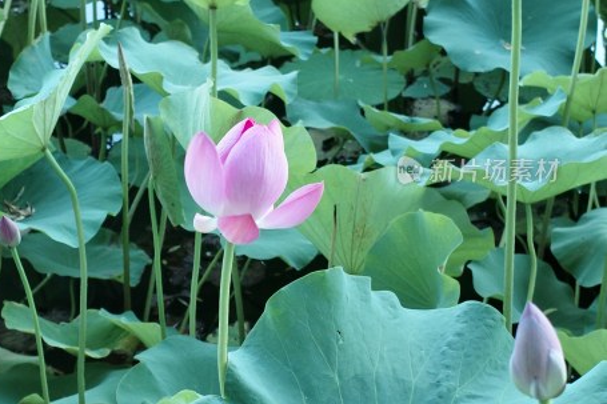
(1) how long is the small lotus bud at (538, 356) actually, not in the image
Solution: approx. 0.09 m
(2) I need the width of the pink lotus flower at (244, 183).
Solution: approx. 0.15 m
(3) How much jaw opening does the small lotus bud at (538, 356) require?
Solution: approx. 0.05 m
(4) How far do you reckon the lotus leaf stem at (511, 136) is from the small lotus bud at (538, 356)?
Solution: approx. 0.88 m
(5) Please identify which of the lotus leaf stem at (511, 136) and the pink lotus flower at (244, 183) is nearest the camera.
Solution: the pink lotus flower
